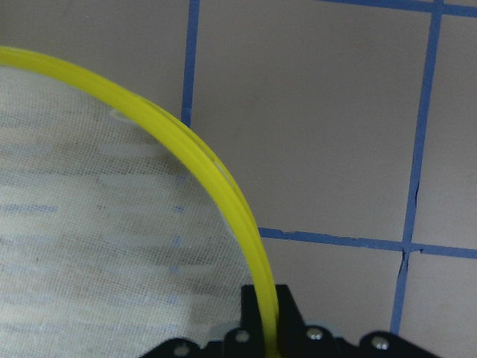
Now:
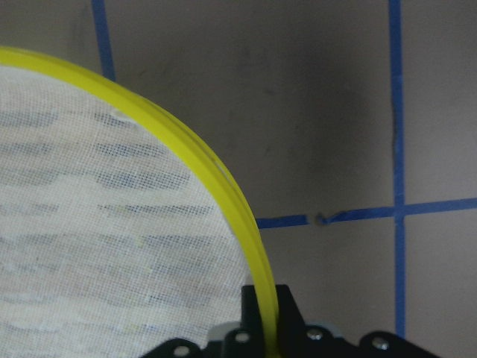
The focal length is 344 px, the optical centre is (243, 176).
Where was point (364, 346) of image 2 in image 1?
on the gripper
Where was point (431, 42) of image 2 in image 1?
[217, 84]
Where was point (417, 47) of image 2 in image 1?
[205, 86]
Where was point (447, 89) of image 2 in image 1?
[228, 125]
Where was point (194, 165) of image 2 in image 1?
moved
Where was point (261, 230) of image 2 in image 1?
hidden
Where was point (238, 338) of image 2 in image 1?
on the gripper
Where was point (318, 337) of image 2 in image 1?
on the gripper
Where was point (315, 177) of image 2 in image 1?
hidden
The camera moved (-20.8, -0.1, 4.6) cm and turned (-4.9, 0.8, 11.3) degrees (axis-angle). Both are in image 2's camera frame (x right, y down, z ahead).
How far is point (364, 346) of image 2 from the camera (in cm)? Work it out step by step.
Match in image 1: it moves with the camera, so can't triangulate
Depth ≈ 10.5 cm
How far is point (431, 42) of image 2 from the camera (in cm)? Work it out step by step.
Match in image 1: (217, 84)
Lens distortion: small
With the camera's turn undone = (217, 84) rotated by (4.9, -0.8, -11.3) degrees = (190, 59)
Disparity in x = 190 − 431 = -241 px
Pixels from centre = 190 − 243 = -53 px
Depth = (focal length × move right − pixels from centre × move ahead) ÷ disparity = (344 × (-20.8) − (-53) × 4.6) ÷ (-241) = (-7155.2 − (-243.8)) ÷ (-241) = -6911.4 ÷ (-241) = 28.7 cm
